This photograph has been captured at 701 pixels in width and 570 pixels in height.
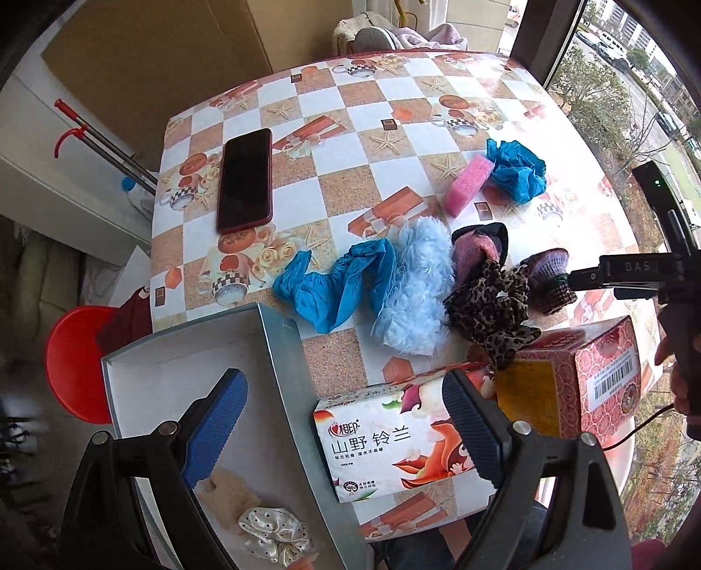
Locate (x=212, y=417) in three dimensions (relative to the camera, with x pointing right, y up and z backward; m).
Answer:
(-0.045, -0.041, -0.078)

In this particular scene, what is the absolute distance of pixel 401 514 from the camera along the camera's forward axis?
223 mm

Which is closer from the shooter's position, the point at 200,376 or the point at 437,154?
the point at 200,376

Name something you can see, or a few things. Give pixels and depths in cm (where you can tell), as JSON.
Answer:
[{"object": "polka-dot scrunchie", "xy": [274, 537]}, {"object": "beige cloth", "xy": [232, 496], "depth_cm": 21.2}, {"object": "grey box", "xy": [302, 395], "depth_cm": 21.6}]

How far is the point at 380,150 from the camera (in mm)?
311

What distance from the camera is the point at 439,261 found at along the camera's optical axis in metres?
0.23

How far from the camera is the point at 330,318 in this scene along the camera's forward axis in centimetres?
25.0

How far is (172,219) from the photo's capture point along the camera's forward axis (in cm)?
32.3

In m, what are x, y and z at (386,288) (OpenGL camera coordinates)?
(0.037, 0.009, -0.234)

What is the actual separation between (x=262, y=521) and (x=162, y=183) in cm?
48.7

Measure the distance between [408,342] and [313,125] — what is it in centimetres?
32.3

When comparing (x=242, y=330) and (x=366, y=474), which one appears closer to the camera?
(x=366, y=474)

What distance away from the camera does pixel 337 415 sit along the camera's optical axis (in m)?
0.20

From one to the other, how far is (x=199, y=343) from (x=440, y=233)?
26.0 centimetres

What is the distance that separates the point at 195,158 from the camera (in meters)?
0.34

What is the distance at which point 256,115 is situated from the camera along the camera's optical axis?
345mm

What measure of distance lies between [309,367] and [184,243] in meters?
0.23

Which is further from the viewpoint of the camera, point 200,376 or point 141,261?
point 141,261
